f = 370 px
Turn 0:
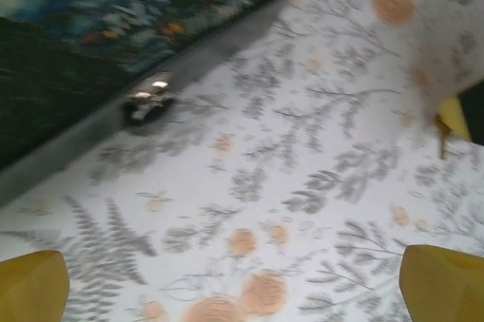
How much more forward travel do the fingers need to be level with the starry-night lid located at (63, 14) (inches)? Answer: about 4.4 in
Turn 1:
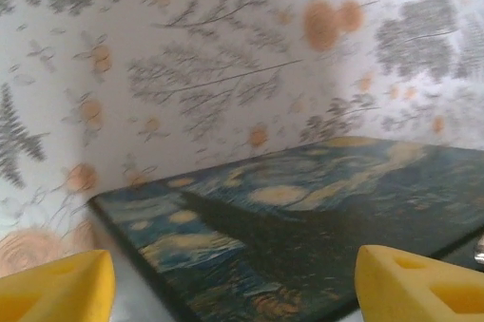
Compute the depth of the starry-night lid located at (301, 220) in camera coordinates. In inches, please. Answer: about 6.8 in
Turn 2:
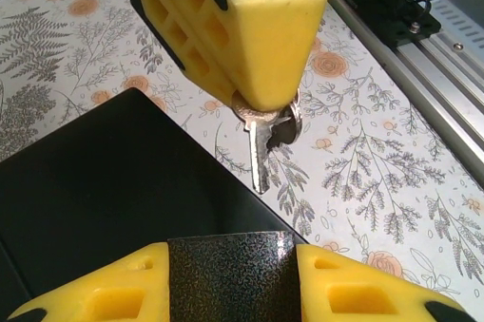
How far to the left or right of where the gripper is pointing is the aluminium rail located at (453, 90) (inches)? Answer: 9.0 in to the right
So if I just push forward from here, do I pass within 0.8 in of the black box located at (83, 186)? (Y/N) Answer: N
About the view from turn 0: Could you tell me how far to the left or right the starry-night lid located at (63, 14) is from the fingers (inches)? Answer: 3.2 in to the left
